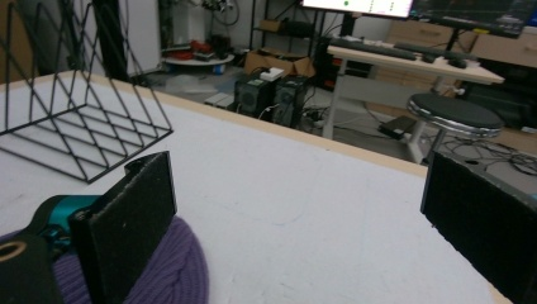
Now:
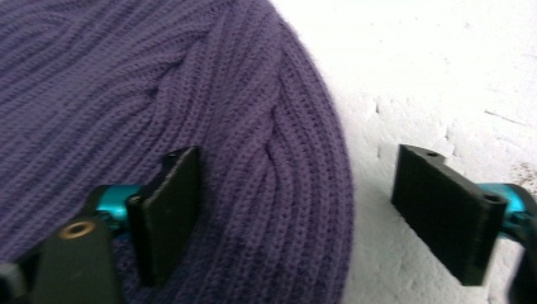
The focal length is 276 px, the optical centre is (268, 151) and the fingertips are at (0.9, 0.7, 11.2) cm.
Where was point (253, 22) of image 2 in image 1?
[182, 235]
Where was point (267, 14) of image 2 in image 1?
[188, 232]
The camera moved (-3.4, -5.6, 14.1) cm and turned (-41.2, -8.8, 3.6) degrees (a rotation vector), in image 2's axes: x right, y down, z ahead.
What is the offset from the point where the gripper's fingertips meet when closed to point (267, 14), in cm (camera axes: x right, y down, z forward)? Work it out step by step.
In image 1: (188, 232)
Lens distortion: small
With the camera's turn undone = (188, 232) rotated by (41.2, 8.8, -3.6) degrees = (230, 27)
Disparity in x = 230 − 267 = -37 px
Pixels from centre = 230 − 268 = -38 px
Depth = (focal length × move right − pixels from centre × move ahead) ÷ disparity = (276 × (-3.4) − (-38) × 14.1) ÷ (-37) = (-938.4 − (-535.8)) ÷ (-37) = -402.6 ÷ (-37) = 10.9 cm
Right of the camera = (x − centre x) × depth ÷ focal length = (267 − 268) × 10.9 ÷ 276 = 0.0 cm
Down from the camera = (y − centre y) × depth ÷ focal length = (14 − 151) × 10.9 ÷ 276 = -5.4 cm
Offset = (right, down, depth) − fingertips = (0.0, -5.4, 10.9) − (0.9, 0.7, 11.2) = (-0.9, -6.1, -0.3) cm
If I closed now, would that point be between the fingertips? no
